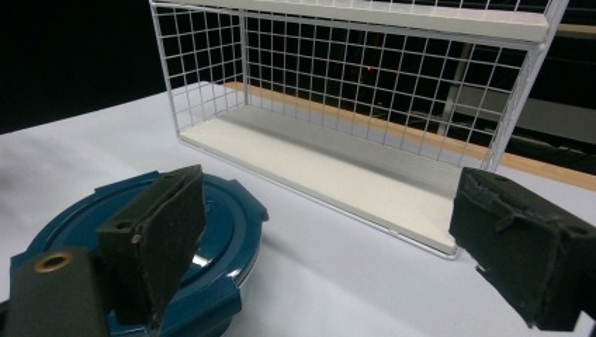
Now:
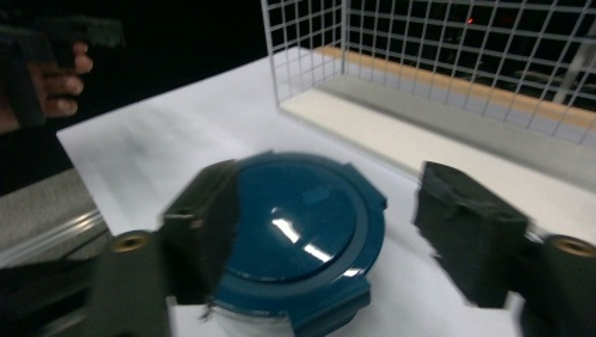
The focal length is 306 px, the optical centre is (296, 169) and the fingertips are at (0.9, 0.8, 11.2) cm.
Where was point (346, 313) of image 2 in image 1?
[221, 320]
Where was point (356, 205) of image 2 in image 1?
[235, 216]
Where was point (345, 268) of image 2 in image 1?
[218, 273]
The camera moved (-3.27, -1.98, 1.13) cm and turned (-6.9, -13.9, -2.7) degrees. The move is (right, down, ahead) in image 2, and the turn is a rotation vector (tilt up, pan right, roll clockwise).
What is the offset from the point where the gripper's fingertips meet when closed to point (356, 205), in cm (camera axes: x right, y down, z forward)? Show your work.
Same point in image 1: (235, 216)
Lens distortion: small
With the camera's turn undone = (235, 216) rotated by (6.9, 13.9, 2.7) degrees = (309, 177)
Shift in x = 309 − 356 = -47 px
Pixels from centre = 309 − 296 = 13 px
Depth = (focal length × move right − pixels from centre × move ahead) ÷ shift = (306 × (-3.27) − 13 × 1.13) ÷ (-47) = (-1000.62 − 14.69) ÷ (-47) = -1015.31 ÷ (-47) = 21.6 cm
Right of the camera = (x − centre x) × depth ÷ focal length = (356 − 296) × 21.6 ÷ 306 = 4.2 cm
Down from the camera = (y − centre y) × depth ÷ focal length = (205 − 169) × 21.6 ÷ 306 = 2.5 cm
Offset = (right, down, depth) − fingertips = (4.2, 2.5, 21.6) − (0.9, 0.8, 11.2) = (3.3, 1.7, 10.4) cm
Is that point where the fingertips would close? no
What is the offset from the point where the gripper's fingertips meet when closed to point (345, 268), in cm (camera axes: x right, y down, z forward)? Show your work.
Same point in image 1: (218, 273)
Lens distortion: small
With the camera's turn undone = (218, 273) rotated by (6.9, 13.9, 2.7) degrees = (292, 229)
Shift in x = 292 − 345 = -53 px
Pixels from centre = 292 − 296 = -4 px
Depth = (focal length × move right − pixels from centre × move ahead) ÷ shift = (306 × (-3.27) − (-4) × 1.13) ÷ (-53) = (-1000.62 − (-4.52)) ÷ (-53) = -996.1 ÷ (-53) = 18.8 cm
Right of the camera = (x − centre x) × depth ÷ focal length = (345 − 296) × 18.8 ÷ 306 = 3.0 cm
Down from the camera = (y − centre y) × depth ÷ focal length = (268 − 169) × 18.8 ÷ 306 = 6.1 cm
Offset = (right, down, depth) − fingertips = (3.0, 6.1, 18.8) − (0.9, 0.8, 11.2) = (2.1, 5.3, 7.6) cm
Is that point where the fingertips would close? no
